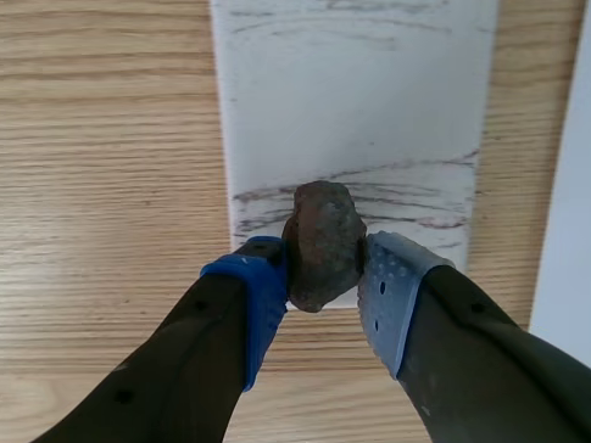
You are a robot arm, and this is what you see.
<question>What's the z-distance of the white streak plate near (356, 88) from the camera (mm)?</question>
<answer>105 mm</answer>
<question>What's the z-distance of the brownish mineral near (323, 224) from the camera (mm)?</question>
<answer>125 mm</answer>
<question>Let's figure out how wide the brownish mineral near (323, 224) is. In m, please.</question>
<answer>0.020 m</answer>
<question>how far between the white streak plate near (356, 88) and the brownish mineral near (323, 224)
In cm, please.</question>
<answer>3.6 cm</answer>
